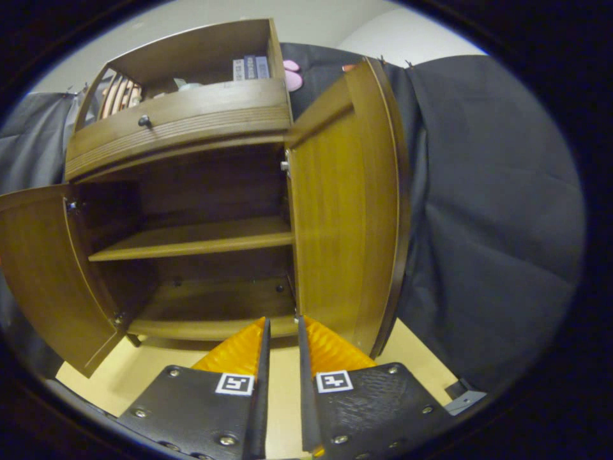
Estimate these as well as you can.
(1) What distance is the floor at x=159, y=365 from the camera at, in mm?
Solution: 350
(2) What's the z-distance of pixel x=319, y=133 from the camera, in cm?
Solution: 21
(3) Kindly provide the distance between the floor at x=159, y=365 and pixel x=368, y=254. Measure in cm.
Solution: 66
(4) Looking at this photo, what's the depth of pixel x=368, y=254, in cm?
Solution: 15
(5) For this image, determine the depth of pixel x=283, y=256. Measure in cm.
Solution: 78
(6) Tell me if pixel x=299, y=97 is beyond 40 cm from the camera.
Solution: Yes
